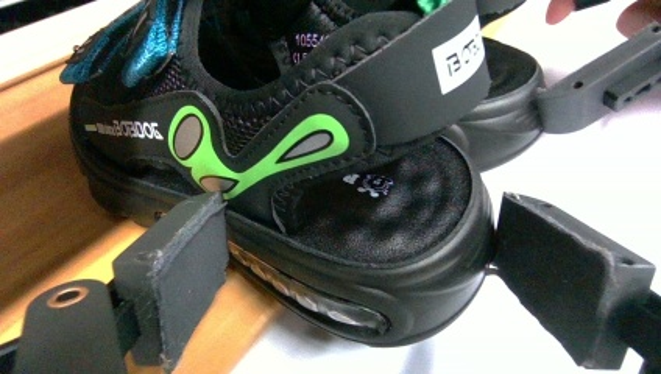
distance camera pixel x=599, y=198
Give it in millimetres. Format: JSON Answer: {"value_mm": 155}
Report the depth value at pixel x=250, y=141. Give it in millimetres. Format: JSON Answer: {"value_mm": 93}
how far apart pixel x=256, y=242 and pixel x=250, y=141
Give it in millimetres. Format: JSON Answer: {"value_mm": 28}
